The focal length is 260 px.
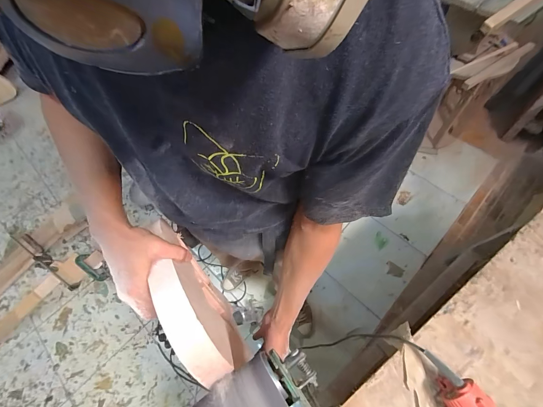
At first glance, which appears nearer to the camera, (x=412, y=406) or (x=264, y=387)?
(x=264, y=387)

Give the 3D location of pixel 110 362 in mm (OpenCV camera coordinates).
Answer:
(-737, 730, 1187)

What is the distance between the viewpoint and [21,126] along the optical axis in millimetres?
1950

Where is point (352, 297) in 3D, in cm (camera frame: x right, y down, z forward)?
(39.1, 45.2, 124.8)

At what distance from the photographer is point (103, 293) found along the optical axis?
1.363 m

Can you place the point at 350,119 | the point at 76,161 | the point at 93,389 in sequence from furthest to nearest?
the point at 93,389
the point at 76,161
the point at 350,119

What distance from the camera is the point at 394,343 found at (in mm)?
553

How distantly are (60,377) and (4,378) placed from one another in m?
0.260

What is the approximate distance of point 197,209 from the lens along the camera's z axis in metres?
0.361

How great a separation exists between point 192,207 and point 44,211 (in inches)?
70.49

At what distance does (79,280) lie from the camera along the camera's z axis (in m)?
1.287

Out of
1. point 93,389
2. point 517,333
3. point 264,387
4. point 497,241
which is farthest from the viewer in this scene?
point 93,389

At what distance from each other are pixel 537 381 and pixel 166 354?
1230mm

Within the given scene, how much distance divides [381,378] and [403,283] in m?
0.845

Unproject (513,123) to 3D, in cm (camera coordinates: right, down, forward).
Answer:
(127.2, -42.0, 137.3)

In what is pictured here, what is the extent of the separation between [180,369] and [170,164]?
1.176m

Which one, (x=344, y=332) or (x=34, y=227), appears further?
(x=34, y=227)

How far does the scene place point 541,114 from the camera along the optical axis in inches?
47.74

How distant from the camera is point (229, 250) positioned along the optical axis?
548mm

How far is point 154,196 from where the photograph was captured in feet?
1.219

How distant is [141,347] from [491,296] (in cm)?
134.6

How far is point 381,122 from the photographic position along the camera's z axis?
0.637 feet

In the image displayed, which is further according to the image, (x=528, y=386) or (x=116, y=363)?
(x=116, y=363)
